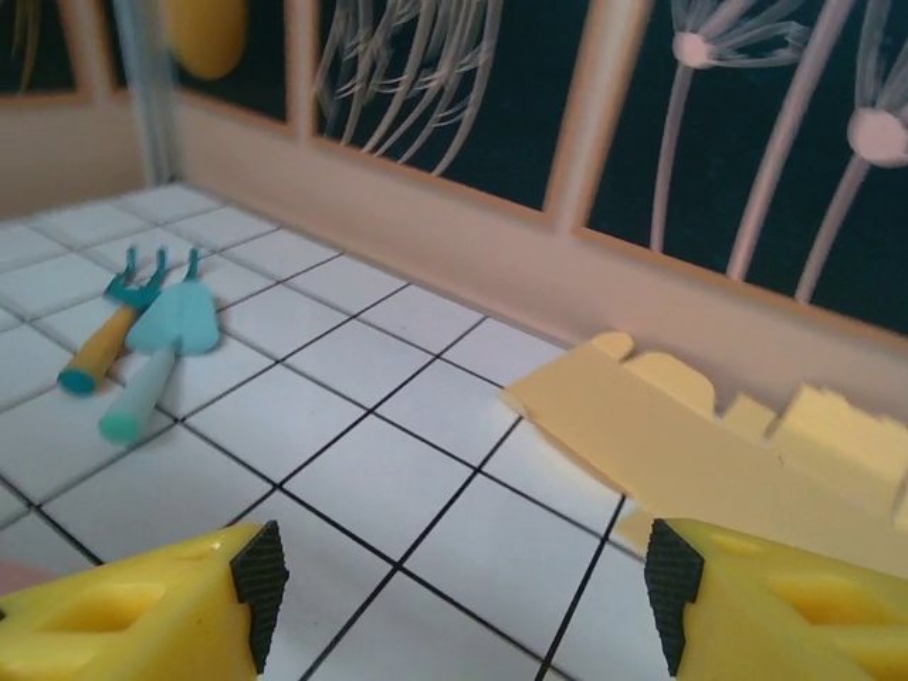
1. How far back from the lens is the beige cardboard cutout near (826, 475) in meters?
0.455 m
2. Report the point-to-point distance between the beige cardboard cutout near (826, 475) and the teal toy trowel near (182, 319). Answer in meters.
0.561 m
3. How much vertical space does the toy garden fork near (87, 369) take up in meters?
0.024 m
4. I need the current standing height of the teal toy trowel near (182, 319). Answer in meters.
0.032 m
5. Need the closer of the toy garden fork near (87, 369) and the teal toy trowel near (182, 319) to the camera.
the toy garden fork
